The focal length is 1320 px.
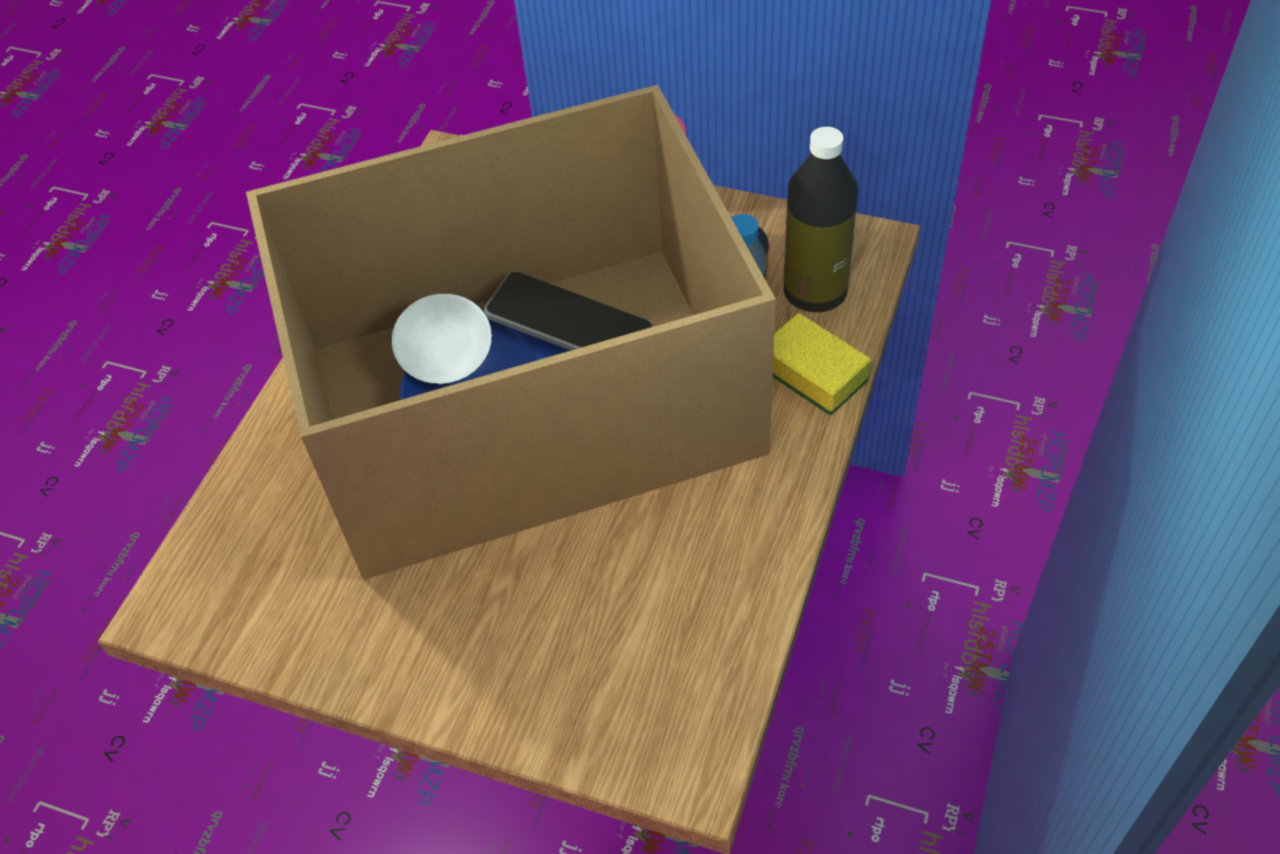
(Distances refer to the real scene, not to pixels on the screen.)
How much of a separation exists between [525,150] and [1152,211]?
1.79 meters

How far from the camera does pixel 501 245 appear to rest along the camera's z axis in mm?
1354

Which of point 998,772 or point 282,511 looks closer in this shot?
point 282,511

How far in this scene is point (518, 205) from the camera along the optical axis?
1320 mm

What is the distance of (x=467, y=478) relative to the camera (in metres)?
1.15

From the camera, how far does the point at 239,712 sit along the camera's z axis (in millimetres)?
2091

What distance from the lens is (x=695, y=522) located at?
122.8 centimetres

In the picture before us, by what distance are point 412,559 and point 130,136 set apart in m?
2.13

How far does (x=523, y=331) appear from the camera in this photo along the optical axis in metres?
1.30

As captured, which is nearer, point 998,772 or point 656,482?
point 656,482

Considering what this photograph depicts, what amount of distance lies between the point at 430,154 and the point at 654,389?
0.32 meters

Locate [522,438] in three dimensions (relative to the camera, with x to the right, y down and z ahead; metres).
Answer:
(-0.100, 0.010, 1.127)

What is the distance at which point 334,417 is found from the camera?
1.32 meters

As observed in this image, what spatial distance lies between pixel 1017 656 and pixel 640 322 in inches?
38.11

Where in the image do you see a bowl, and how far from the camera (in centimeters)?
(441, 338), 130.8 centimeters

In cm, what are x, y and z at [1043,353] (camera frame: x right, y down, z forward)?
(74.7, -13.6, 244.2)

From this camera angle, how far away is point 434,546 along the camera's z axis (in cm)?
120.6

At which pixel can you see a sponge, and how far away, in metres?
[818,364], 1.289 metres

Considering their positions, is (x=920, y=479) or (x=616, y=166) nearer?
(x=616, y=166)
